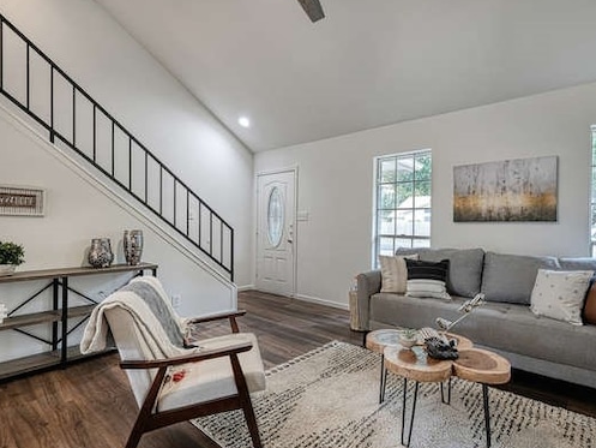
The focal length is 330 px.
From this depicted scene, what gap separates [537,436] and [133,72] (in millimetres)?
5837

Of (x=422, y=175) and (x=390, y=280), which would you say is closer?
(x=390, y=280)

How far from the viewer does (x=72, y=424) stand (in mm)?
2228

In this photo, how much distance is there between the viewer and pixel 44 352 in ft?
10.8

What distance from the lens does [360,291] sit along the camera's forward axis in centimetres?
358

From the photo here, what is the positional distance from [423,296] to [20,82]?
501 cm

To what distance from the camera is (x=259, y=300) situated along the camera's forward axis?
542cm

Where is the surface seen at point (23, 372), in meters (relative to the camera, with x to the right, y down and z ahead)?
(-2.20, 1.20, 2.92)

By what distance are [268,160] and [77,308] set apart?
3.72 m

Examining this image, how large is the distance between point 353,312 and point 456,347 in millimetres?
1777

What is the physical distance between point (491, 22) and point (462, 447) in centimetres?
322

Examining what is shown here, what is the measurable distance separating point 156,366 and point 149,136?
414cm

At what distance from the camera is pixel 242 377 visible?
184cm

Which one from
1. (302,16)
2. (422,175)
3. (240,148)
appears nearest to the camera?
(302,16)

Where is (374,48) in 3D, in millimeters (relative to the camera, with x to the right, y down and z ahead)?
(813, -1827, 3430)

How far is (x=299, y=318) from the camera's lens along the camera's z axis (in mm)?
4370

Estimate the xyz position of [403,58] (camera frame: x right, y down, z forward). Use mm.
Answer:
(1114, -1731, 3411)

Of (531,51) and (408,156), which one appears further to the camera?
(408,156)

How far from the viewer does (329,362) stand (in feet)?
9.76

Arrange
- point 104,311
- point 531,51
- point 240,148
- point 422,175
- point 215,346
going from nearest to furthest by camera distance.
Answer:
point 104,311 < point 215,346 < point 531,51 < point 422,175 < point 240,148

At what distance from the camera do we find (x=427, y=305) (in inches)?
120

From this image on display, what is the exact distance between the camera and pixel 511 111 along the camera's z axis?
3352 millimetres

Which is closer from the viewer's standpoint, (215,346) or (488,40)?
(215,346)
